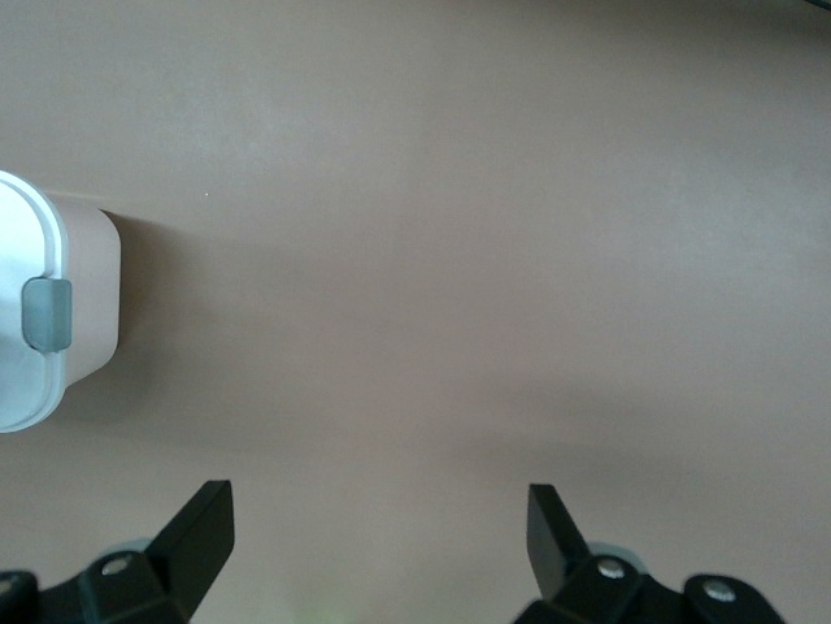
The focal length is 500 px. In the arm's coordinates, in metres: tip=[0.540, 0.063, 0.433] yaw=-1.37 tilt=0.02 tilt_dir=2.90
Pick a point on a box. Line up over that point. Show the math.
Box: at (52, 319)
Spot straight below the gripper: (408, 316)
Gap right in the picture: about -0.306 m
Gap up in the picture: about 0.022 m
Picture right, in the arm's axes = (cos(yaw), sin(yaw)) = (cos(-1.37), sin(-1.37)) = (0.199, -0.980)
Picture up, in the arm's axes = (-sin(yaw), cos(yaw)) = (0.980, 0.199)
Move = gap right * picture right + gap up * picture up = -0.306 * (0.199, -0.980) + 0.022 * (0.980, 0.199) = (-0.039, 0.304) m
New position = tip + move = (0.540, 0.063) + (-0.039, 0.304) = (0.501, 0.367) m
Length of the move = sqrt((-0.039)^2 + 0.304^2) = 0.306 m
Lined up before moving (within 0.02 m)? 0.306 >= 0.02, so no
